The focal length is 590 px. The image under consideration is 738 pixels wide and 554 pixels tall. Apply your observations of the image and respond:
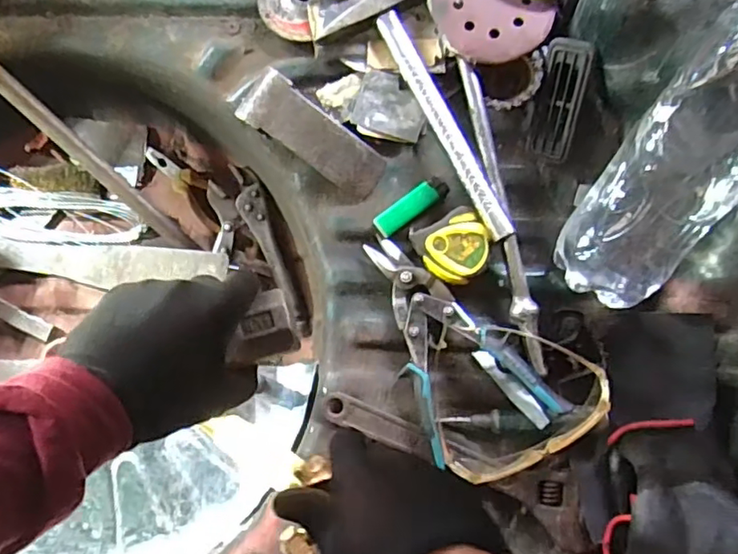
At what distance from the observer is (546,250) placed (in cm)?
60.0

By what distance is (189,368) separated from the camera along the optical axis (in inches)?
13.93

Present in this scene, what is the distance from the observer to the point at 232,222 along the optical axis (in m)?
0.720

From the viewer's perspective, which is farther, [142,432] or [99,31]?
[99,31]

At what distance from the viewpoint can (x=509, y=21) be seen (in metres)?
0.573

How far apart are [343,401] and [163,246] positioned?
1.036 ft

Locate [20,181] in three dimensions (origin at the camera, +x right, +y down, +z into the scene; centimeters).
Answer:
(-44.5, -12.2, 73.5)

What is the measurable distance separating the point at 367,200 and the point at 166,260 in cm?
27.6

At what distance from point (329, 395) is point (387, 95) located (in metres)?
0.313

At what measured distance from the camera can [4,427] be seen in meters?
0.274

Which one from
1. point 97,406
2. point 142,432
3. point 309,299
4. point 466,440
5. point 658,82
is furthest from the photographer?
point 309,299

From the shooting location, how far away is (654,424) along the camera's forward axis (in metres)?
0.548

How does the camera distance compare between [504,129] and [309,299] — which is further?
[309,299]

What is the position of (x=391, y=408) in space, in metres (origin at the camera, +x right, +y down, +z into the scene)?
(0.022, 0.130, 0.583)

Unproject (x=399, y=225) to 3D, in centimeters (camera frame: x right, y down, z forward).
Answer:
(3.0, -5.2, 59.4)

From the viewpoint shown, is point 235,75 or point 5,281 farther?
point 5,281

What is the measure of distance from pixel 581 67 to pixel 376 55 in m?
0.199

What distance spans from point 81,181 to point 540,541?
66.9 cm

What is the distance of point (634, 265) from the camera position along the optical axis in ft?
1.679

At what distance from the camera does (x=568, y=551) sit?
1.837 feet

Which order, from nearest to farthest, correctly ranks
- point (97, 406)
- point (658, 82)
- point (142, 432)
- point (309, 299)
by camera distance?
1. point (97, 406)
2. point (142, 432)
3. point (658, 82)
4. point (309, 299)

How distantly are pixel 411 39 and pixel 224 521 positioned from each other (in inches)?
22.56

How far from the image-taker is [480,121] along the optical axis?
57.9cm
